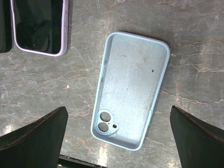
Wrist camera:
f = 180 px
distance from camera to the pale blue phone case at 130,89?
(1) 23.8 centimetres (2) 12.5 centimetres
1
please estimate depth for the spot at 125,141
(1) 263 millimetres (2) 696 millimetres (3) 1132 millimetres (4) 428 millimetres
1
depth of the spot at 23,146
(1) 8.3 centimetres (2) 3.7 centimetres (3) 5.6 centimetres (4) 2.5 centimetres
1
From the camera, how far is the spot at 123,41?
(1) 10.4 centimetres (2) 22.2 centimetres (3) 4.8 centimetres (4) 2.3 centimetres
2
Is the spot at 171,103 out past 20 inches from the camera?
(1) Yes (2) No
2
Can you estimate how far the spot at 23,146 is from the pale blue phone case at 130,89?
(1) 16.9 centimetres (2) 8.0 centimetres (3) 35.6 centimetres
1
